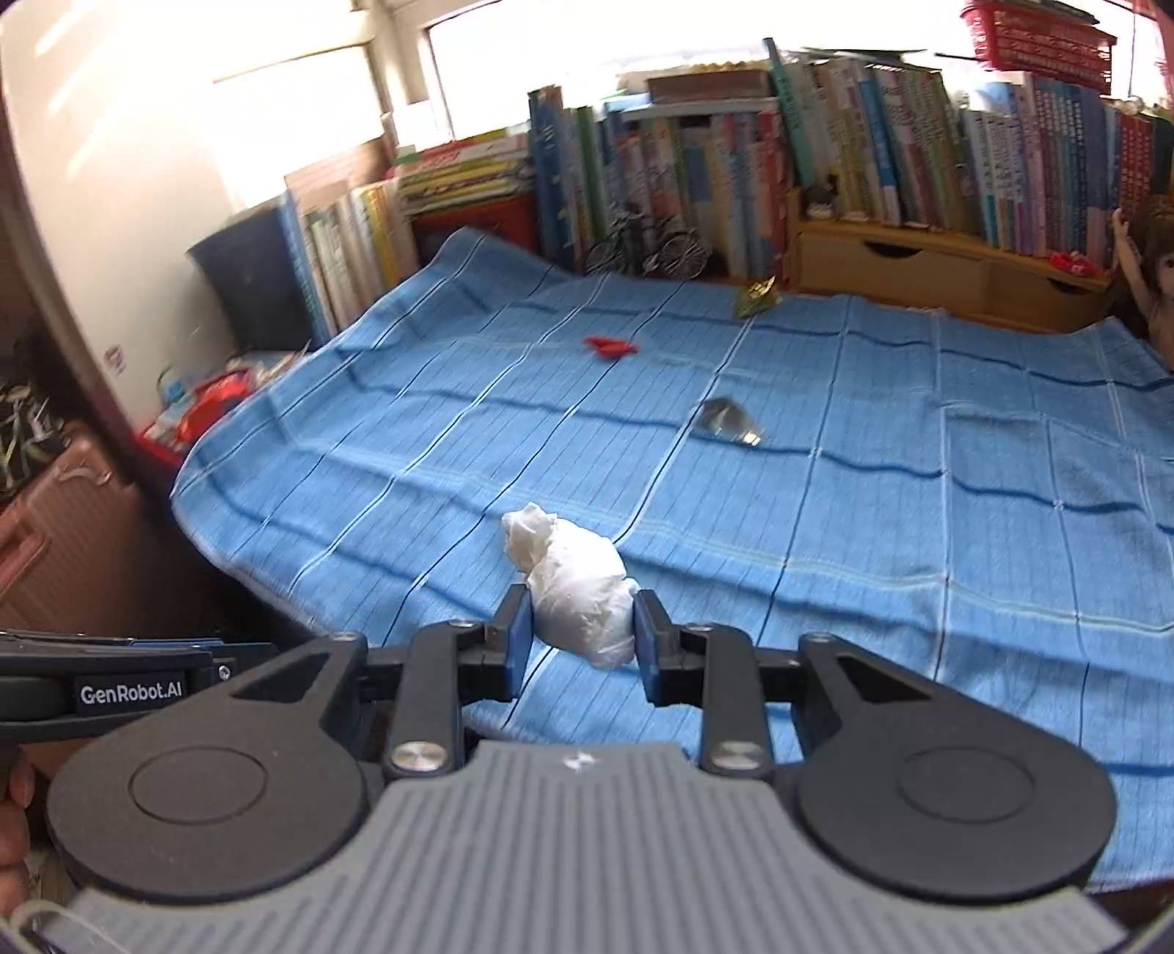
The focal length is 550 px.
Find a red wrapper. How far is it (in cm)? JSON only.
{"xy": [610, 347], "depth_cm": 56.0}
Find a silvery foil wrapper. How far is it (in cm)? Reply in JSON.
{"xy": [727, 423], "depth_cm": 43.9}
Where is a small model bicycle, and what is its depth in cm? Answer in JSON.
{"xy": [650, 250], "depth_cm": 71.9}
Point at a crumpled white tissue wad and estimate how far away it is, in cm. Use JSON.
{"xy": [577, 588], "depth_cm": 14.0}
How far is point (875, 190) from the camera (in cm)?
55.5
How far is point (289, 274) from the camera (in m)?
0.605
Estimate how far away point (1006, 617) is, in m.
0.249
